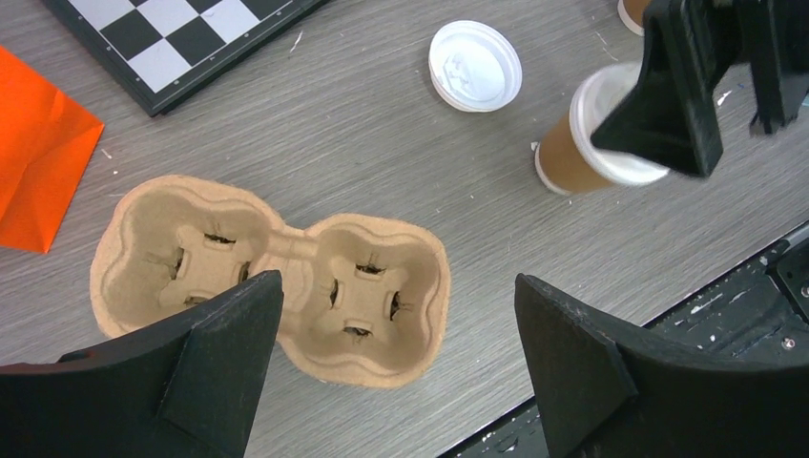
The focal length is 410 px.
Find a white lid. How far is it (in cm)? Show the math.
Pixel: (476, 71)
Endpoints: (429, 65), (520, 65)
Apparent span = 520 - 429 = 91 px
Physical span ~ 8.8 cm
Depth = focal length * physical span / apparent span = 410 * 8.8 / 91 = 39.6 cm
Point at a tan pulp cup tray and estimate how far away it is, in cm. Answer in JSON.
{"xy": [195, 236], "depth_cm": 28.8}
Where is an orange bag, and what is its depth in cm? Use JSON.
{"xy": [51, 129], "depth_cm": 28.1}
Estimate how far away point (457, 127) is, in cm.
38.4
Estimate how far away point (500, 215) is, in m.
0.371
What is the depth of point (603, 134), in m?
0.263
